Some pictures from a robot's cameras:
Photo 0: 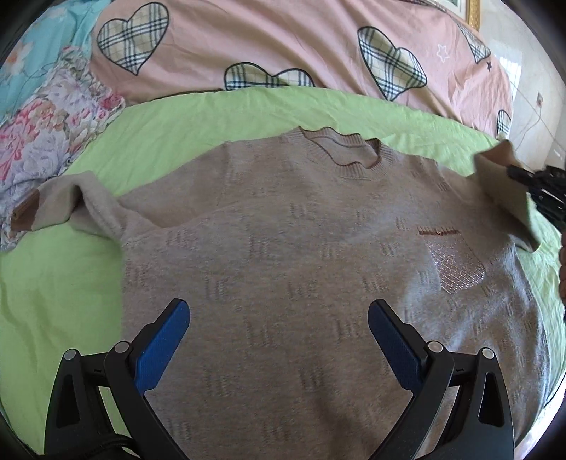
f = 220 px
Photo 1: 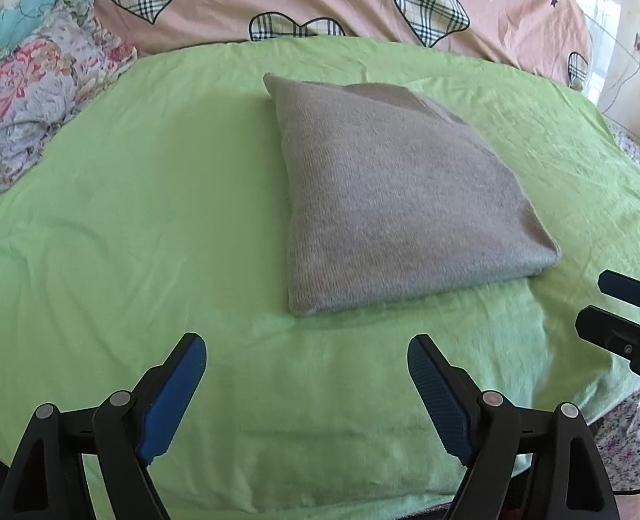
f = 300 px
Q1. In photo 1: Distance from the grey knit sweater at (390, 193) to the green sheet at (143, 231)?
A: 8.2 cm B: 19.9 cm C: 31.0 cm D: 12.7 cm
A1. B

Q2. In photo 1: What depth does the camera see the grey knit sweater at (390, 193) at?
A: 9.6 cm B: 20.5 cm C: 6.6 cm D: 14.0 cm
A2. B

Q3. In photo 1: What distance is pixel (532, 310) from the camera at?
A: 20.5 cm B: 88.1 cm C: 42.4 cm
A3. A

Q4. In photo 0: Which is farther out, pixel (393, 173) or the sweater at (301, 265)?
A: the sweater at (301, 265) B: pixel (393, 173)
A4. B

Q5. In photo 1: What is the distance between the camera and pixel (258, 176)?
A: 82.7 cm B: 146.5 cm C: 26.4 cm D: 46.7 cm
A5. C

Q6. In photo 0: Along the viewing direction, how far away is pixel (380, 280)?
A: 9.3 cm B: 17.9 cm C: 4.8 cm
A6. B

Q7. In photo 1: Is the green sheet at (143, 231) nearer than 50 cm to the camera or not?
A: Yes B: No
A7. A

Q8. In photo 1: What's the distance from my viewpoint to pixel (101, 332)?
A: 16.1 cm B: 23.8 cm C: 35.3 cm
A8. A

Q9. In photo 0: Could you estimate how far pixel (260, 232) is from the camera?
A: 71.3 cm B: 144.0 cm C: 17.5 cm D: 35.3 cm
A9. C

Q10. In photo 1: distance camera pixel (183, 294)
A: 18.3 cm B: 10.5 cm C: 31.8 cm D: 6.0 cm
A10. A

